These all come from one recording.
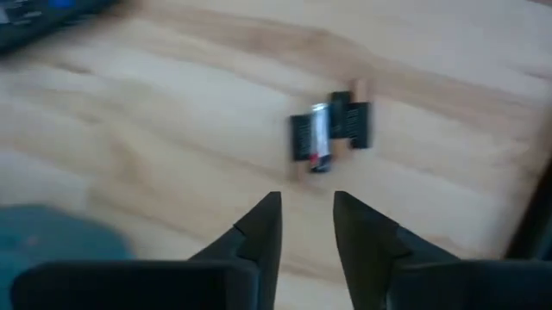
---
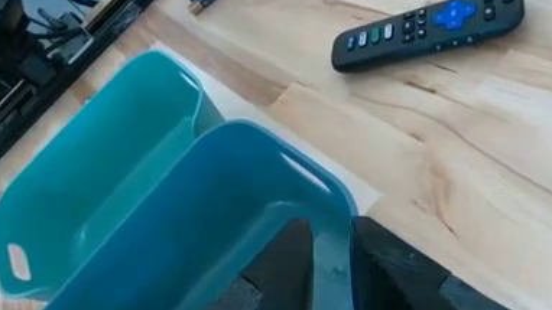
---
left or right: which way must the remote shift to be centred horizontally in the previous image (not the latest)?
right
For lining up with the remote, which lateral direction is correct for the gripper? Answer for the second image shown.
right
